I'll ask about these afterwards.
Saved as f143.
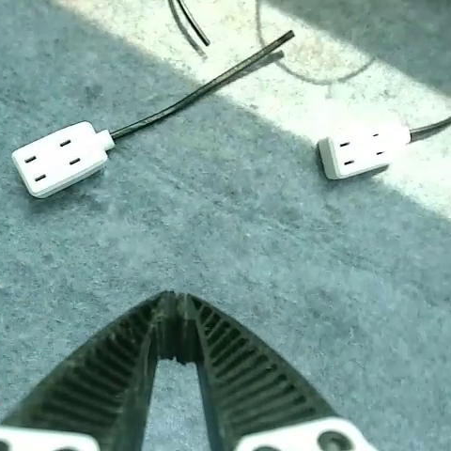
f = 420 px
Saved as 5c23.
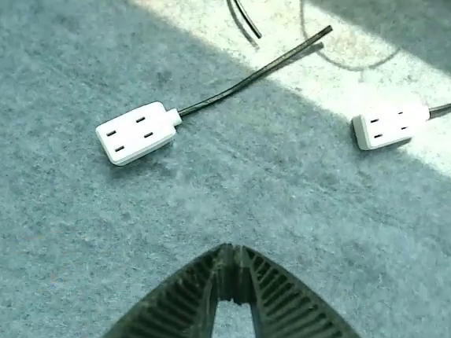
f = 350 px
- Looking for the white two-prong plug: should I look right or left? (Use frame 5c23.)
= left
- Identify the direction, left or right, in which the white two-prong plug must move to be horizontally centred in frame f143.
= right
